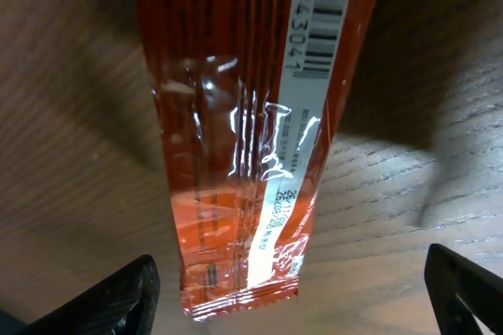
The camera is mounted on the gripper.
**Question:** How far is the wrapper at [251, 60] from the end of the gripper fingers? A rough figure will do.
**Answer:** 66 millimetres.

